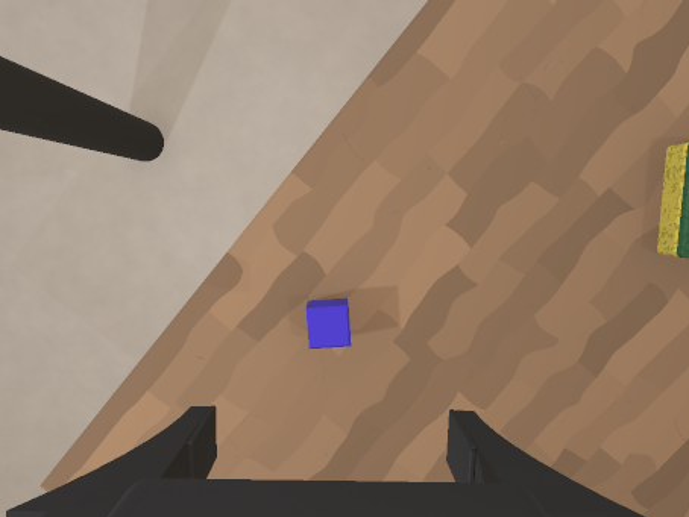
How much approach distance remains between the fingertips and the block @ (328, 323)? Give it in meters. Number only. 0.144
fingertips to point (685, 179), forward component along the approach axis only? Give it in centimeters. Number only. 14.8
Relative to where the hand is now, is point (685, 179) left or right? right
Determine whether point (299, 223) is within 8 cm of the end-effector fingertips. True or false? False.
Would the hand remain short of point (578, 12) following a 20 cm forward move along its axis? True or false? False.
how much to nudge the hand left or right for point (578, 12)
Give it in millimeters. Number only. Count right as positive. 143
